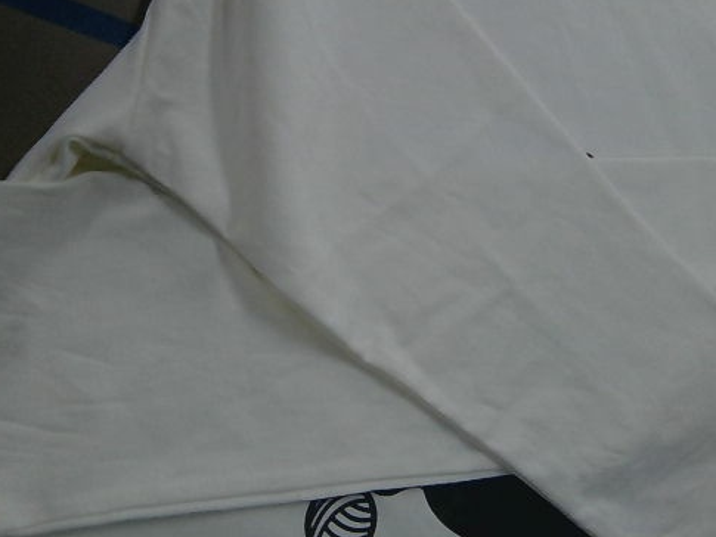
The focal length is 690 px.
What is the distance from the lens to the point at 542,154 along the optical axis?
313 mm

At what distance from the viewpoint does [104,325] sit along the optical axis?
23.2 cm

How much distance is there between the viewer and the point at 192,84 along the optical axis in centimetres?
24.6

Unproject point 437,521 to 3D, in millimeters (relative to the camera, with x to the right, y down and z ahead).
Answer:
(33, 105, 288)

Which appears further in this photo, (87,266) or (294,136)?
(294,136)

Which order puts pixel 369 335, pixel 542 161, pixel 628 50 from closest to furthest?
pixel 369 335
pixel 542 161
pixel 628 50

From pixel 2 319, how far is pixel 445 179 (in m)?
0.176

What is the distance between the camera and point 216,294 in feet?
0.816

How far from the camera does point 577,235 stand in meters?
0.321

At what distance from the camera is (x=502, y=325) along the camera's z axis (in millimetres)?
302

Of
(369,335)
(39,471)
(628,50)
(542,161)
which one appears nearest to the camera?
(39,471)

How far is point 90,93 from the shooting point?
231mm

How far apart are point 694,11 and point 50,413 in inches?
13.97

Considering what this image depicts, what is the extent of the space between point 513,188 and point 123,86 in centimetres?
16.8

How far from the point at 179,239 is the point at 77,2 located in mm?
88

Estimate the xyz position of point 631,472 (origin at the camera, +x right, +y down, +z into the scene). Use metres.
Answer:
(0.129, 0.097, 0.331)

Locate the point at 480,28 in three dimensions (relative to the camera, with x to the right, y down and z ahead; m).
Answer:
(0.053, -0.105, 0.300)

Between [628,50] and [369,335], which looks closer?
[369,335]

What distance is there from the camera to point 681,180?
1.151ft

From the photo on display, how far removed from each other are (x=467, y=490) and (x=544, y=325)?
8.0 centimetres

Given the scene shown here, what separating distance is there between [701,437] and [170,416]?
26.5cm

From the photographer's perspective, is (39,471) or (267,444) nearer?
(39,471)

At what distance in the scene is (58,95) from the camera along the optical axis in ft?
0.748
